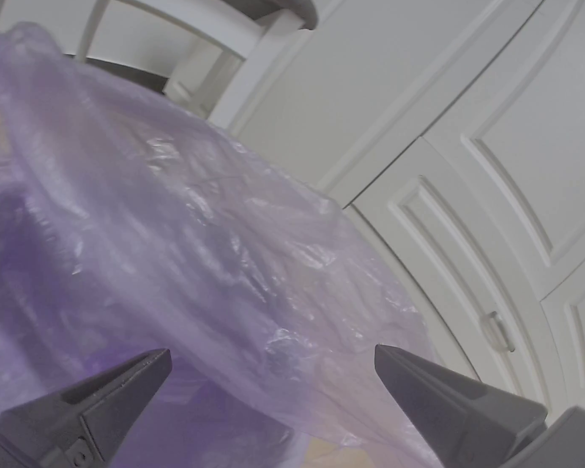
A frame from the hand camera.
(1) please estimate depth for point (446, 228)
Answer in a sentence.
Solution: Relative to the camera, point (446, 228) sits at a depth of 356 millimeters.
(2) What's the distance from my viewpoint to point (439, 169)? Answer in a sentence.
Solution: Point (439, 169) lies at roughly 348 millimeters from the camera.
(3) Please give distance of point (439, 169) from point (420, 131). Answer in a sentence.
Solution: The distance separating point (439, 169) and point (420, 131) is roughly 77 millimeters.
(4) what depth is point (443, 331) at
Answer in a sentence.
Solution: The camera is separated from point (443, 331) by 379 millimeters.
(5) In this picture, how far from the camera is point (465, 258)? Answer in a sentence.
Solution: The depth of point (465, 258) is 345 millimeters.
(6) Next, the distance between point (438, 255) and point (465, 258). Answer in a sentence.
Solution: From point (438, 255) to point (465, 258) it is 50 millimeters.
